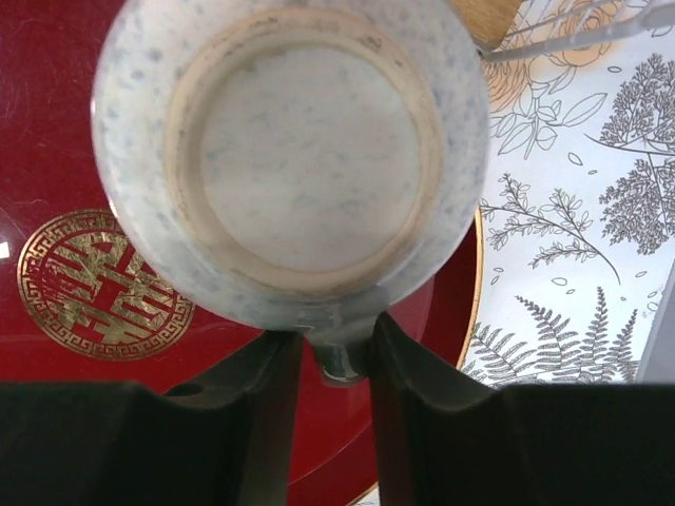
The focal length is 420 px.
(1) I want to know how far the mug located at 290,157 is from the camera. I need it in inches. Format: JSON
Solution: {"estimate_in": 3.6}
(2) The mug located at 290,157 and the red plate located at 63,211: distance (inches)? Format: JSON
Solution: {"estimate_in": 4.6}
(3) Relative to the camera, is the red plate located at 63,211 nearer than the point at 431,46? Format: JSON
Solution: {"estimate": false}
